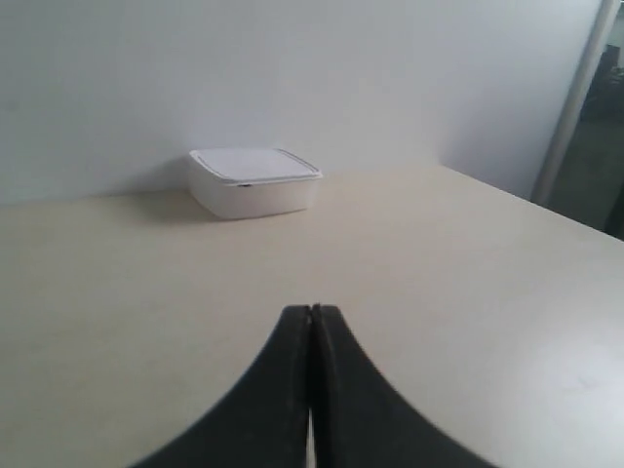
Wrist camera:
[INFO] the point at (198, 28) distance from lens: 65.7 centimetres
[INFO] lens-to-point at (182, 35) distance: 64.9 centimetres
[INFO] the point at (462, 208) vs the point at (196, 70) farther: the point at (462, 208)
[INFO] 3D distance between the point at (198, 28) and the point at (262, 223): 28.1 centimetres
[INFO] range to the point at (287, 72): 77.1 centimetres
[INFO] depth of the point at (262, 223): 68.9 centimetres
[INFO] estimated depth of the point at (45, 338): 41.3 centimetres
